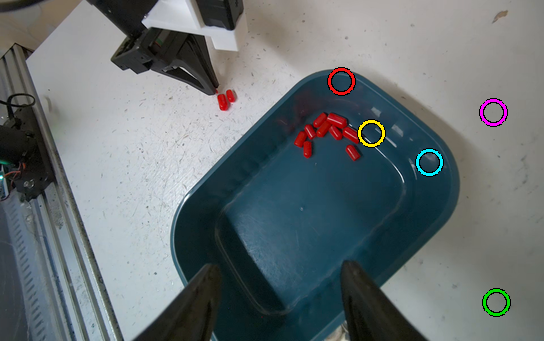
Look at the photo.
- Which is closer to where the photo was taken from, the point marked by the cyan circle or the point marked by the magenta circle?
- The point marked by the cyan circle
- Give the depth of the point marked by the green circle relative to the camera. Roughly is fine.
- 7 inches
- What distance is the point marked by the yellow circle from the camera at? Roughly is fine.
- 9 inches
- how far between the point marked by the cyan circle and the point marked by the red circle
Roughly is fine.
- 4 inches
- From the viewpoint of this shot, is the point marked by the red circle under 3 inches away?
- No
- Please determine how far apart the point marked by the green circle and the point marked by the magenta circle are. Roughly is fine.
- 7 inches
